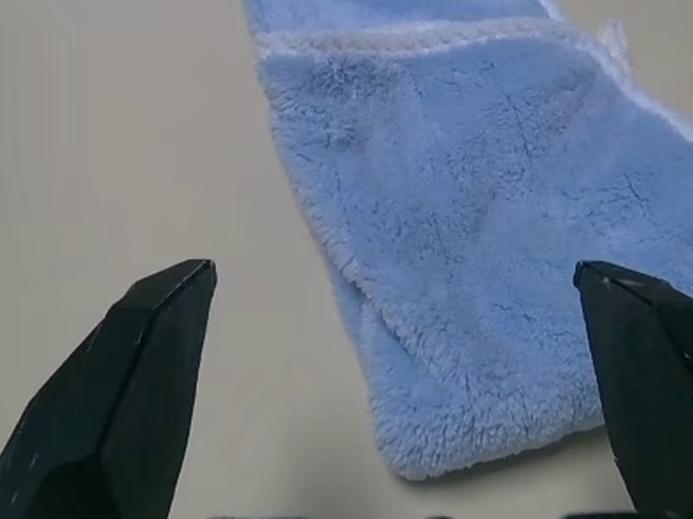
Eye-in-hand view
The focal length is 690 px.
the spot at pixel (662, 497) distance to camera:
9.3 cm
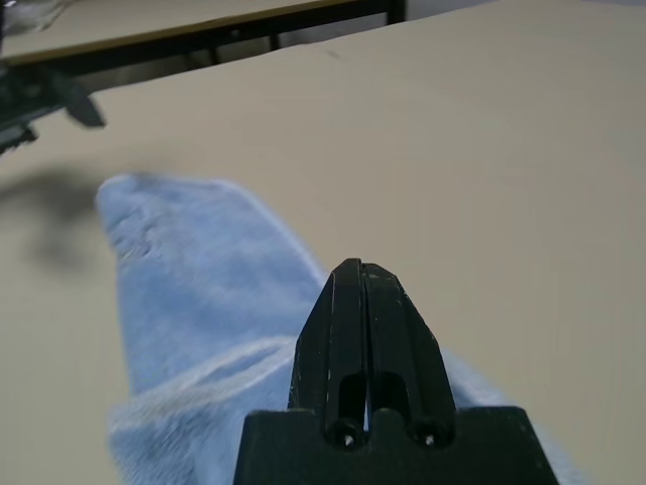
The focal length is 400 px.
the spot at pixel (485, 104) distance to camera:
41.4 cm
